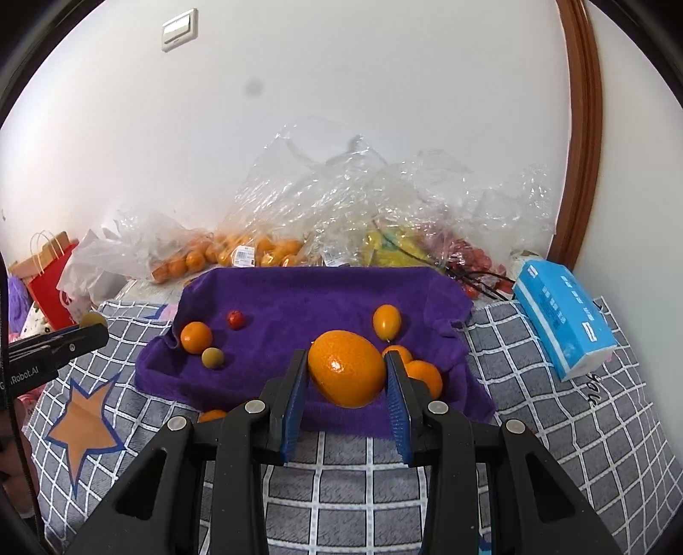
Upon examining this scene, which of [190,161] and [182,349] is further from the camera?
[190,161]

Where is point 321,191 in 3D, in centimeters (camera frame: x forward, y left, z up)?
(40.1, 4.0, 15.8)

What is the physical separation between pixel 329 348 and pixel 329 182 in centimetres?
35.0

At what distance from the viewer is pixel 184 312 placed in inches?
11.74

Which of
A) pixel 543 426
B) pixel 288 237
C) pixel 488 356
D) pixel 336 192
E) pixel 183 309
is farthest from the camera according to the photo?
pixel 288 237

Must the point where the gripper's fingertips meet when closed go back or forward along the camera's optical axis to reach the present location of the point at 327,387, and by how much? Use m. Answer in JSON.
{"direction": "back", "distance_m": 0.026}

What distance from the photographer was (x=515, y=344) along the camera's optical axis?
10.23 inches

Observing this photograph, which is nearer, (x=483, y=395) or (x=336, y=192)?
(x=483, y=395)

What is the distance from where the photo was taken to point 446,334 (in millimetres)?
239

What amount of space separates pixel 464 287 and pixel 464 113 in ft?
0.995

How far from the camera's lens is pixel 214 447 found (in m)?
0.060

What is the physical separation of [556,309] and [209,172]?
599mm

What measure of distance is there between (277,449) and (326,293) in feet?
0.984

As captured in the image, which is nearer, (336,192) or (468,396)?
(468,396)

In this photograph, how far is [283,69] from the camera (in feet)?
1.037

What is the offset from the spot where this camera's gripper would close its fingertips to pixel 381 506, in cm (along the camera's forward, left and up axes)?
(2.2, -2.6, -13.0)

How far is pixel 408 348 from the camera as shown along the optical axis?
10.98 inches

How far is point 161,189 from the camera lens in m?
0.443

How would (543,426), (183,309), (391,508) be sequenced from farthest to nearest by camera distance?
(183,309)
(543,426)
(391,508)

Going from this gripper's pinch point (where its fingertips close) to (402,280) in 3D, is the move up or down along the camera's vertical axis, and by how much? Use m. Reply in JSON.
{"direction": "up", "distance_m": 0.050}

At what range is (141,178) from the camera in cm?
42.3

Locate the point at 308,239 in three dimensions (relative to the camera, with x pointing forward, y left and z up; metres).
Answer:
(0.414, 0.060, 0.082)

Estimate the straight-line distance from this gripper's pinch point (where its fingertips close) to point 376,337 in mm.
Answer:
169

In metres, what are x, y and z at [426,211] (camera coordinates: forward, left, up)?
(0.323, -0.105, 0.103)

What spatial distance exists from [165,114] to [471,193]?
622mm

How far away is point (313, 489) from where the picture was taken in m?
0.167

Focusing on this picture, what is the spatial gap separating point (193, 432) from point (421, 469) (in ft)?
0.610
